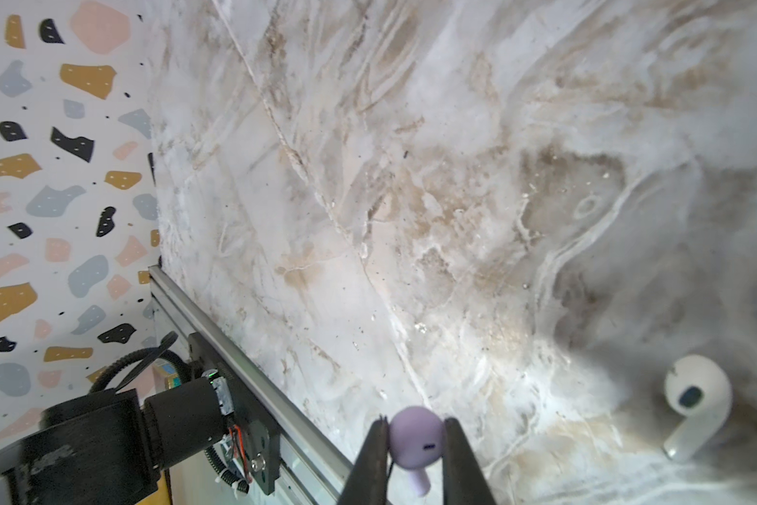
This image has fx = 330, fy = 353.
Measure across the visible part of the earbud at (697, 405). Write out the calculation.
Real span ≈ 2.7 cm
Edge pixels: (697, 449), (699, 355)
Apparent span = √((699 - 697)² + (449 - 355)²) = 94 px
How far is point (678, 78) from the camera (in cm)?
9.0
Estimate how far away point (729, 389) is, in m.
0.090
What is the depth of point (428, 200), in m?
0.150
